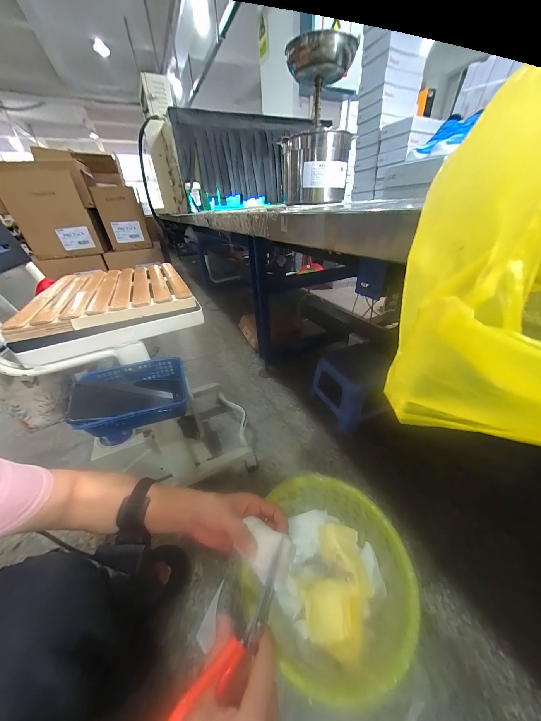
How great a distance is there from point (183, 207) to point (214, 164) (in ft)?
1.018

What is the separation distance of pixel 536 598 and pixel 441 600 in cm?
20.7

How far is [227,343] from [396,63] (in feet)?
5.692

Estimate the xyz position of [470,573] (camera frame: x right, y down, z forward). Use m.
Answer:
(0.480, 0.513, 0.551)

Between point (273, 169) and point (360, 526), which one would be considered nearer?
point (360, 526)

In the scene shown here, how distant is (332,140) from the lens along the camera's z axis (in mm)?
463

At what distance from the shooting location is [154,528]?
0.320 meters

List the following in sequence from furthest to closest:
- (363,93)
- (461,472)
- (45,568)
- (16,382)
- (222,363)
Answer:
(363,93)
(222,363)
(461,472)
(16,382)
(45,568)

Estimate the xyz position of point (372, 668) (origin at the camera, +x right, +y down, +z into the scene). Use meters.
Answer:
(0.130, 0.394, 0.294)

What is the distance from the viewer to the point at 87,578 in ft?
0.851

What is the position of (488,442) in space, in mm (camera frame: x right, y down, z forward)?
(670, 252, 705)

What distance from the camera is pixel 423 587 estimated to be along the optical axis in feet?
1.702

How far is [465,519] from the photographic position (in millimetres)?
626

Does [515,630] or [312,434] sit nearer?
[515,630]

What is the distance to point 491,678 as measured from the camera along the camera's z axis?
0.416 m

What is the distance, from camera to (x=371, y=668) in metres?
0.294

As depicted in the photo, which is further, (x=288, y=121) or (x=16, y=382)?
(x=288, y=121)

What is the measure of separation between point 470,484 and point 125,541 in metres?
0.865

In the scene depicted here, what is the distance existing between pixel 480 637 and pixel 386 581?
0.296 meters

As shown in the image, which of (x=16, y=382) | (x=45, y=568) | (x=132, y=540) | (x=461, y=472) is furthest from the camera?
(x=461, y=472)

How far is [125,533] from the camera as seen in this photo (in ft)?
1.010

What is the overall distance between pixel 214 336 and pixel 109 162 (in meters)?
1.860

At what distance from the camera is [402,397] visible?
68 mm
